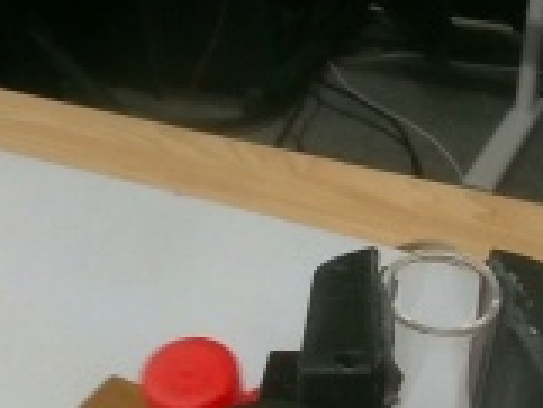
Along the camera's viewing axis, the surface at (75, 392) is 32.7 cm out.
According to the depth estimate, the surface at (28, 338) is 35.9 cm from the camera.
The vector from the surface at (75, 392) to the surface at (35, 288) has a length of 8.0 cm.
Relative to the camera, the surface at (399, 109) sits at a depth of 181.7 cm.
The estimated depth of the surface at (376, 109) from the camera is 182.6 cm.
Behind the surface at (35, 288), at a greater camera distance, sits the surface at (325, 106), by 146.9 cm.
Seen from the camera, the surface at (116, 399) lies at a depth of 20.9 cm.
